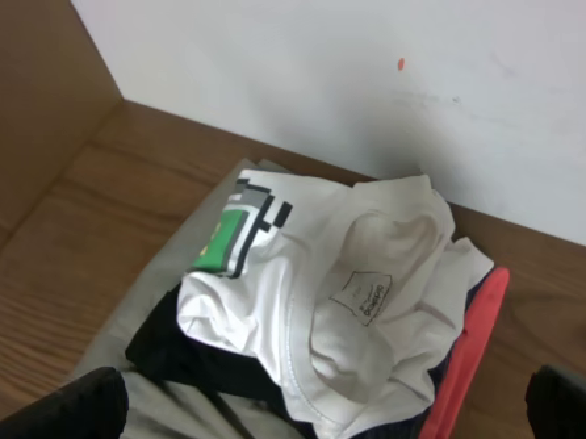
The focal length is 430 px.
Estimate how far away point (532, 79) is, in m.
0.335
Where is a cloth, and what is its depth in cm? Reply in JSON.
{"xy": [323, 288], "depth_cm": 34.0}
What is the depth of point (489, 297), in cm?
36.4
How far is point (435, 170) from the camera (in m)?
0.463
